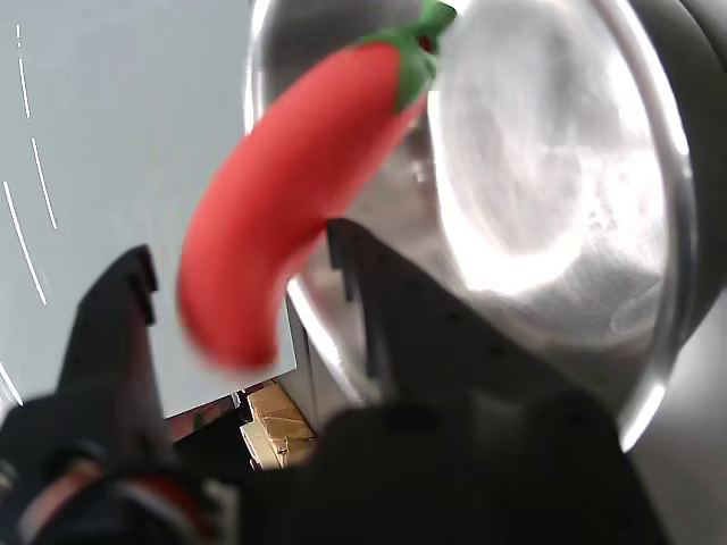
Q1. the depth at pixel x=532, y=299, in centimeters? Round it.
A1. 23 cm.

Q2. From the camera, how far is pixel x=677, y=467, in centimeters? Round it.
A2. 18 cm.

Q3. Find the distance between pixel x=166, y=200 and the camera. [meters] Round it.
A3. 0.43 m.

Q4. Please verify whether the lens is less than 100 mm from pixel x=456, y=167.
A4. No.

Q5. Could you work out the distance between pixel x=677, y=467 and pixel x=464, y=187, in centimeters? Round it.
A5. 19 cm.

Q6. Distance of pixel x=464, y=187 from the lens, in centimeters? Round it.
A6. 25 cm.

